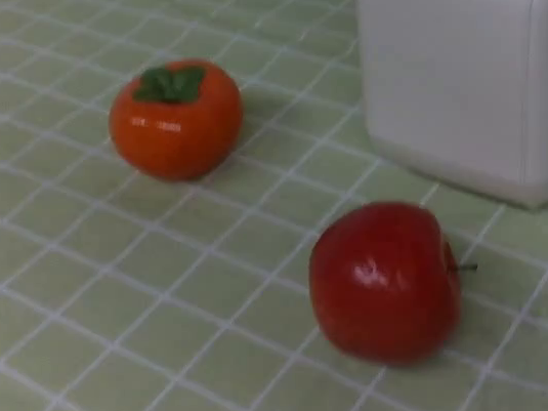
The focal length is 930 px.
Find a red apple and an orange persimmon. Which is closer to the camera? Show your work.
Red apple: pixel (382, 268), depth ≈ 45.0 cm
Orange persimmon: pixel (177, 109), depth ≈ 60.5 cm
Compare the depths: 45.0 < 60.5
Closer: red apple
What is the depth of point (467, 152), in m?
0.547
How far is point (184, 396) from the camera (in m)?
0.489
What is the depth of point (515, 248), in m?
0.554
